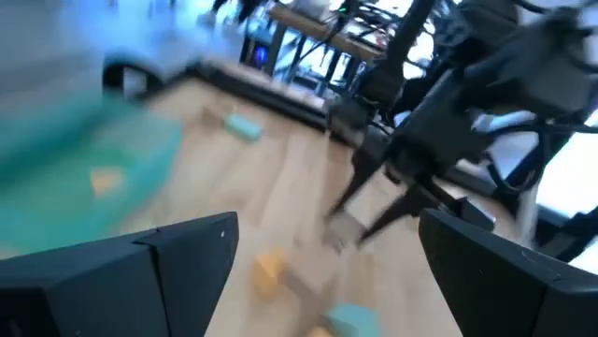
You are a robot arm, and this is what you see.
Please tell me the depth of the spot at column 409, row 180 as seen from the camera. Report lengths in centimetres. Round it. Leave out the unit. 27
Please tell me the depth of the spot at column 567, row 236 as seen from the camera. Report lengths in centimetres. Round it. Leave out the unit. 68
Please tell me the depth of the spot at column 92, row 197 as seen from the camera. Report lengths in centimetres. Round it. Leave out the unit. 32
Please tell me the depth of the spot at column 526, row 79 as seen from the camera. Report lengths in centimetres. Round it. Leave out the unit. 21
Please tell me the depth of the spot at column 37, row 40 as seen from the camera. Report lengths in centimetres. Round it. Leave out the unit. 211
